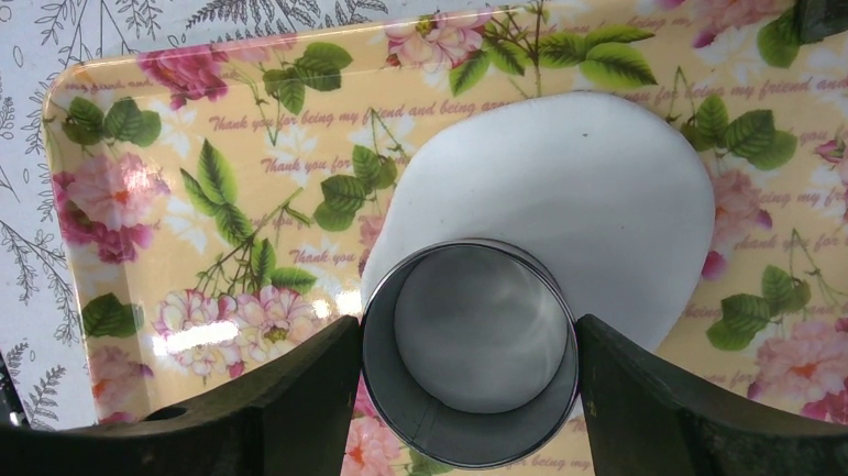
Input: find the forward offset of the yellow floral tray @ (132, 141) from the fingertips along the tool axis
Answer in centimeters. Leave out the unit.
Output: 7.6
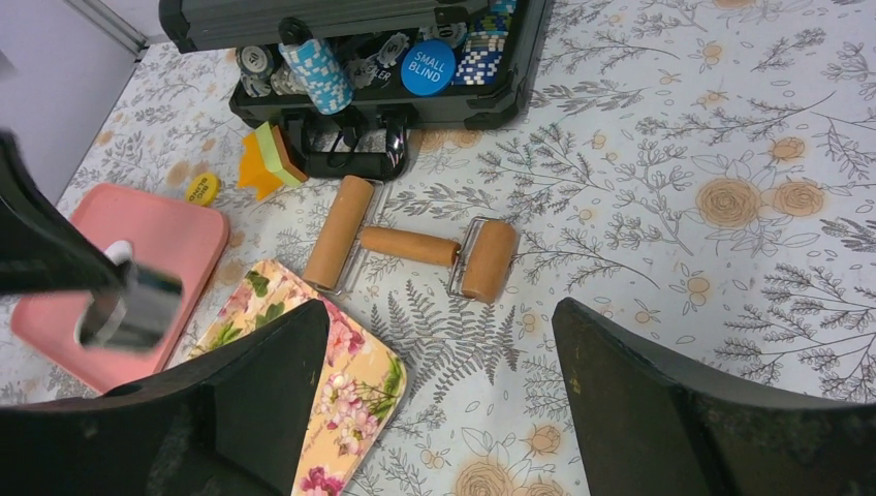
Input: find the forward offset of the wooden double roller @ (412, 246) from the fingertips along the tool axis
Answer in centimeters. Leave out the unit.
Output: 15.8
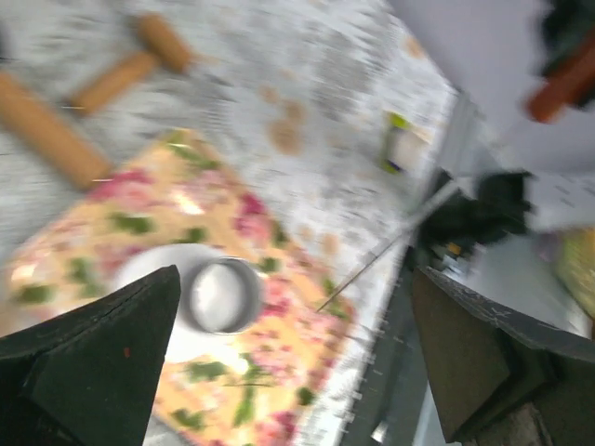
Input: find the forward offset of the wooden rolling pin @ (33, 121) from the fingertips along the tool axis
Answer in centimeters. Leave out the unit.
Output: 17.6
